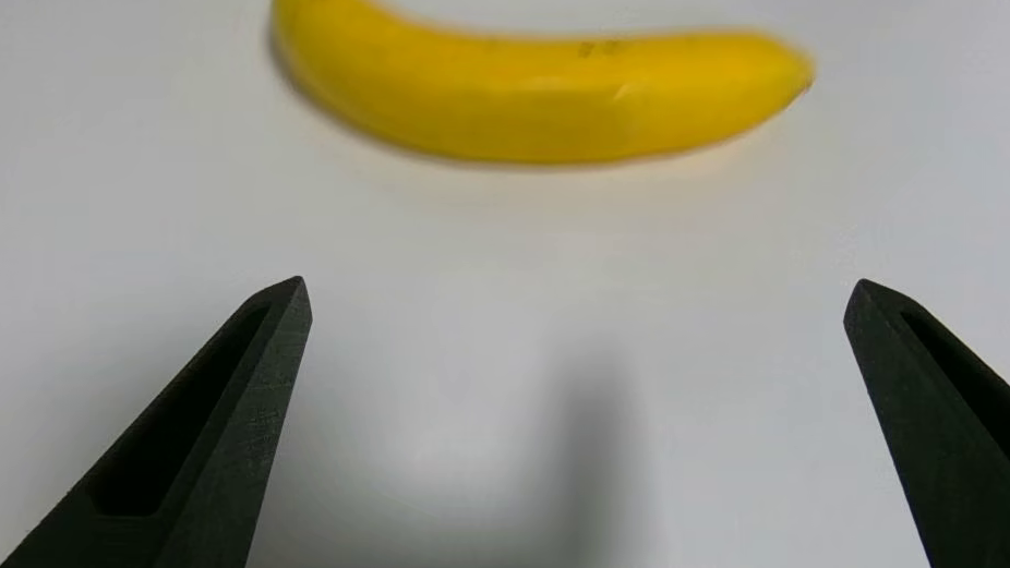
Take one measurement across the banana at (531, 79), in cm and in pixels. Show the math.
True size ≈ 16.5 cm
Edge pixels: (272, 25), (752, 126)
Apparent size = √((752 − 272)² + (126 − 25)²) = 491 px
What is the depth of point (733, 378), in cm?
22.4
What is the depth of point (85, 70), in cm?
23.3
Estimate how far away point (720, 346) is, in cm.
22.8
